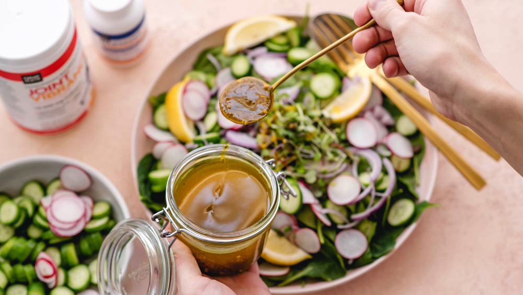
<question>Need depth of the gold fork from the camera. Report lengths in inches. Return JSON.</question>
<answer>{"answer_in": 20.1}</answer>
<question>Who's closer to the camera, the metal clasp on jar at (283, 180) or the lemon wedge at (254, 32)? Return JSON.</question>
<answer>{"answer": "metal clasp on jar"}</answer>
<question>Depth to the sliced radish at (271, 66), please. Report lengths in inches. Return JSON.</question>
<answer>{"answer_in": 20.0}</answer>
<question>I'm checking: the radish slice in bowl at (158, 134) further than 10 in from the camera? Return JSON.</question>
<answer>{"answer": true}</answer>
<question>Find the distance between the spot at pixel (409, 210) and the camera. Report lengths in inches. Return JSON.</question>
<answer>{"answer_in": 18.2}</answer>
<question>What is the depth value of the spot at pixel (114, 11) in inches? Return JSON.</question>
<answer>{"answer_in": 18.3}</answer>
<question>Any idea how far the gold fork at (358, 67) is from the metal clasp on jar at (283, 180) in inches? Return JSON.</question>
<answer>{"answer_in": 7.6}</answer>
